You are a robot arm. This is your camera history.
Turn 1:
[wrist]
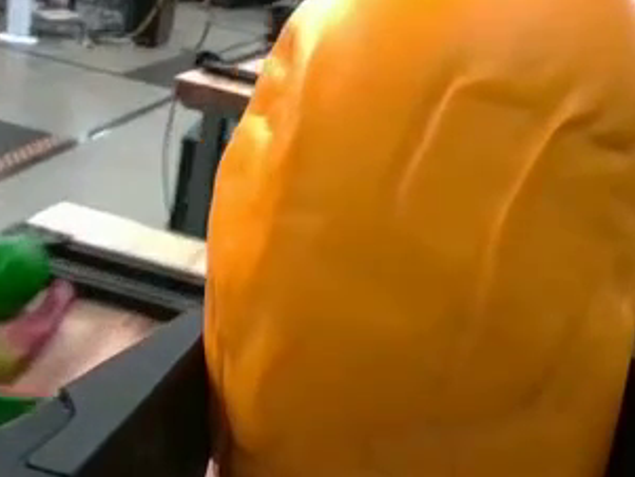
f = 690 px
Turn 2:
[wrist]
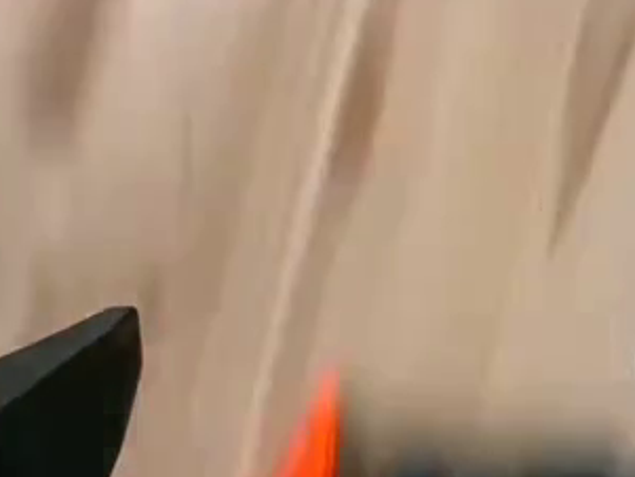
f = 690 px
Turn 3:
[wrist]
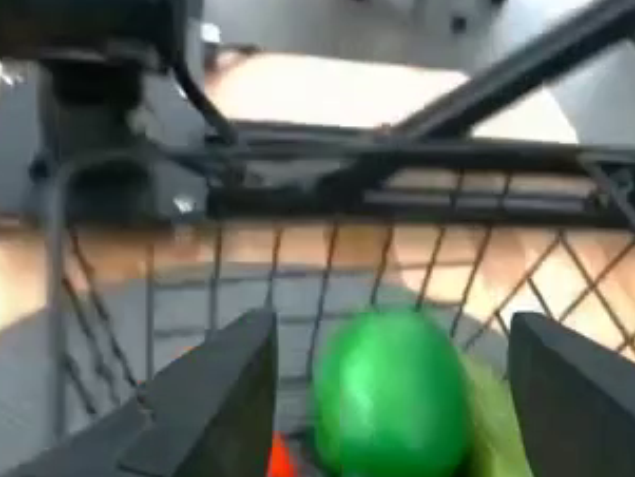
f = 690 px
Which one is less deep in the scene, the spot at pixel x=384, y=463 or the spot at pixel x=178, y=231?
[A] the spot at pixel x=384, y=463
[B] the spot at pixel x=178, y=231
A
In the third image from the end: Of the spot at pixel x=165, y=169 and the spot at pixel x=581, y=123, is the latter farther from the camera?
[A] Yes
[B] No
B
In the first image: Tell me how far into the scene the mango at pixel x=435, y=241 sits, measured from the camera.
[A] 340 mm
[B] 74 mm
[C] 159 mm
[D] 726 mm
B
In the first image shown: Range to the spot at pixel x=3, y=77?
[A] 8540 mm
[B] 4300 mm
B
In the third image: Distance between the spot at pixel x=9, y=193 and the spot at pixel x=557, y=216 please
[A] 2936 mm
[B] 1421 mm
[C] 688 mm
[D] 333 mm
D
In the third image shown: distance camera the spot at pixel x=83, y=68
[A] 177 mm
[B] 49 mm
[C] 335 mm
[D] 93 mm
C
